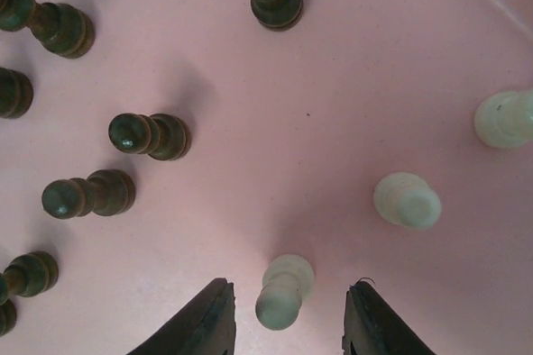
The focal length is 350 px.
Q1. Distance the end effector must still advance to come level with the pink tray at (309, 112)?
A1. That'd be 3.8 cm.

Q2. Which way should you move, and how far in each direction, so you point directly at the pink tray at (309, 112)?
A2. Correction is 0.5 cm right and 4.1 cm up.

